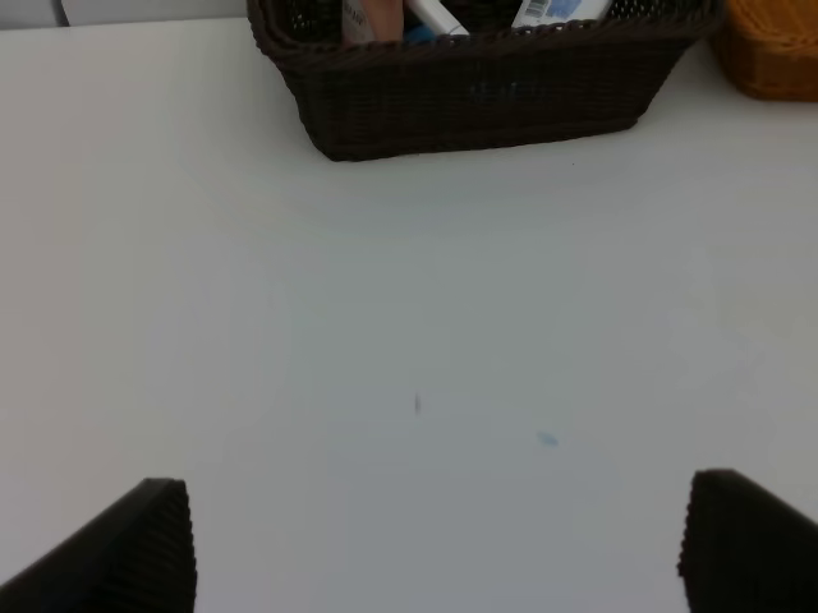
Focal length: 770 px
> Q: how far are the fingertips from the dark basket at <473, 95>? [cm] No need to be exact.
The Euclidean distance from the gripper fingertips to the dark basket at <473, 95> is 38 cm.
